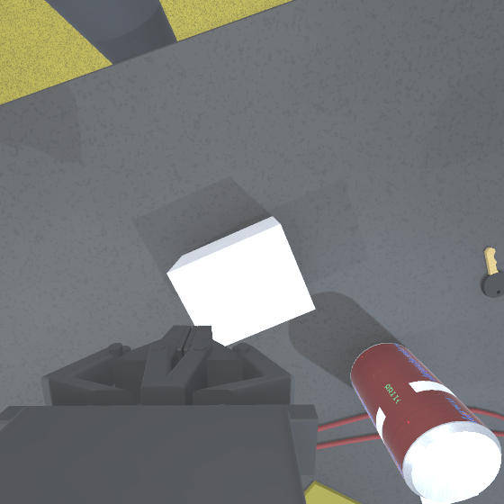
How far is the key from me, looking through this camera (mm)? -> 282 mm
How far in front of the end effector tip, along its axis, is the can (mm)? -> 58 mm
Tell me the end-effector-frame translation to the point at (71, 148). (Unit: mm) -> left: 132 mm, up: 106 mm, forward: 150 mm
